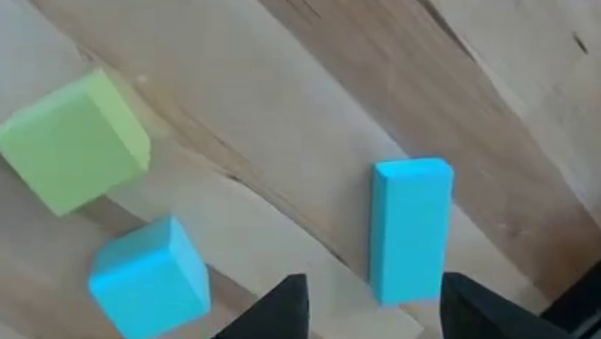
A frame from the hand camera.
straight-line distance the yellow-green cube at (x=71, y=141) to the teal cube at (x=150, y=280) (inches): 2.1
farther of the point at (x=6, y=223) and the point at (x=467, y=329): point at (x=6, y=223)
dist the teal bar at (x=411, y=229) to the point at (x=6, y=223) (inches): 5.9
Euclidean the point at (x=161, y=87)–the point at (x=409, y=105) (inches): 3.7
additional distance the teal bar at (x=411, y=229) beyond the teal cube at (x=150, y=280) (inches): 1.2
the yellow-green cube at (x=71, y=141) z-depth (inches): 5.7
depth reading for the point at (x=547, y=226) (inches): 9.1
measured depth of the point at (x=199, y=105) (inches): 7.1
